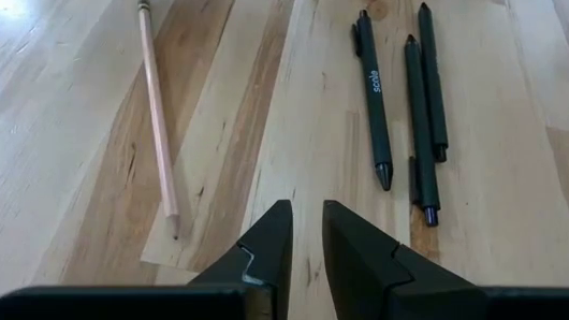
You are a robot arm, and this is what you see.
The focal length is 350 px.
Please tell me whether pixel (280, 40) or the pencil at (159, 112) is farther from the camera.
Pixel (280, 40).

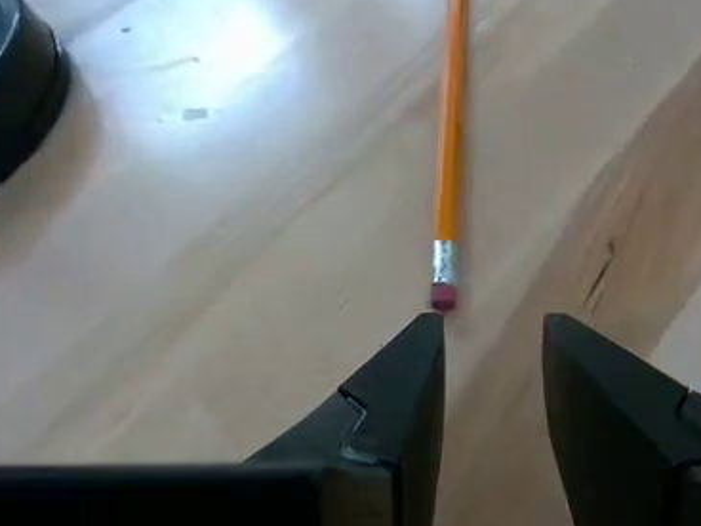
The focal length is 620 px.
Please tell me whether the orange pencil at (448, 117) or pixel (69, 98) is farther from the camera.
Pixel (69, 98).

